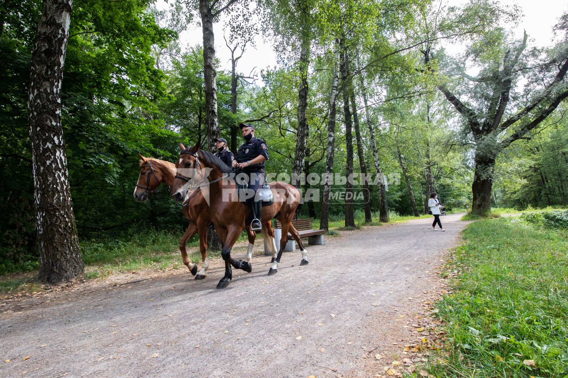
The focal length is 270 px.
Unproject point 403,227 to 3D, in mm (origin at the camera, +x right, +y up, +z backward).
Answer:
(7565, -2453, -16869)

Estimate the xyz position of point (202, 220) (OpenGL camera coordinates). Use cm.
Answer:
(-194, -75, -636)

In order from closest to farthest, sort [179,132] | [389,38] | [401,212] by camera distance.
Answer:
[389,38] → [179,132] → [401,212]

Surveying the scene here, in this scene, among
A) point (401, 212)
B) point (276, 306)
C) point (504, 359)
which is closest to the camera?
point (504, 359)

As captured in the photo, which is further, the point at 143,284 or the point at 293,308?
the point at 143,284

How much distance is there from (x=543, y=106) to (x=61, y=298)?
25.8 meters

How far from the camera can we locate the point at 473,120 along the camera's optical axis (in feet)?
62.9

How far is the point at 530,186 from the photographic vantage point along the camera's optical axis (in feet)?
146

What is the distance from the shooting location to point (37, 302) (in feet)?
16.3

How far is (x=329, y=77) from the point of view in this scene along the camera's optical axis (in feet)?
67.5

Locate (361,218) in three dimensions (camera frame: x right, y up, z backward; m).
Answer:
(6.97, -2.70, -24.03)

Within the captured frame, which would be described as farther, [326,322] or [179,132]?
[179,132]

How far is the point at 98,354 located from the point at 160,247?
903 cm

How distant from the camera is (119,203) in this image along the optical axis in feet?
52.9

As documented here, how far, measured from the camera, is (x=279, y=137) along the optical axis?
23855 mm

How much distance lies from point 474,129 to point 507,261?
17.9 m

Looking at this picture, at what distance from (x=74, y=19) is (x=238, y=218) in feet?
34.0

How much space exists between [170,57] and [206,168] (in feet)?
72.1

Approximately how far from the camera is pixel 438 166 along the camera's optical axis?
3466 centimetres

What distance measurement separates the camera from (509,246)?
7.22 m

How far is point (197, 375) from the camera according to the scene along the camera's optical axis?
2.46 m

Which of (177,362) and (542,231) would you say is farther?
(542,231)

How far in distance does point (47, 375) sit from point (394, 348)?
11.3 feet
